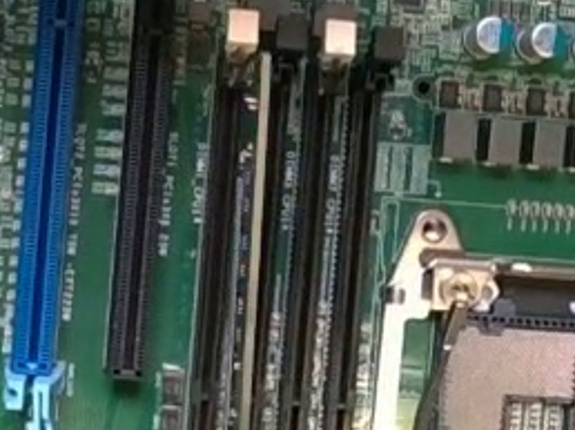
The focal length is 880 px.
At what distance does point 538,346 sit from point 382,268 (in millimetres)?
41

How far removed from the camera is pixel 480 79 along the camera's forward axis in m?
0.209

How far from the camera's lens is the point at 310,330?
0.669 ft

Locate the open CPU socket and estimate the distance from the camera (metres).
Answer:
(544, 417), 0.217 metres

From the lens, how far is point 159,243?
0.649 feet

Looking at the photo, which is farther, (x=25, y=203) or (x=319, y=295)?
(x=319, y=295)

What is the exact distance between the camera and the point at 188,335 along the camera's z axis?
0.200 meters

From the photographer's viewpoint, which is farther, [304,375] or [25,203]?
[304,375]

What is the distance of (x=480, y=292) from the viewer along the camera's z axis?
0.210m

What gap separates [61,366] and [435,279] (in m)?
0.087

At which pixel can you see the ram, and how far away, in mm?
(246, 284), 198 mm

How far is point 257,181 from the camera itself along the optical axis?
7.55 inches

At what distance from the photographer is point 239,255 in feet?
0.655

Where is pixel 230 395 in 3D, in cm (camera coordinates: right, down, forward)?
(-1.3, 4.1, 20.1)

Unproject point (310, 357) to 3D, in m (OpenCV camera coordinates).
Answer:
(0.005, 0.032, 0.204)

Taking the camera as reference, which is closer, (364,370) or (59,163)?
(59,163)

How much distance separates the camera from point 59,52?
18.3cm

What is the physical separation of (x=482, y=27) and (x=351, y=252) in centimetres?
5.8
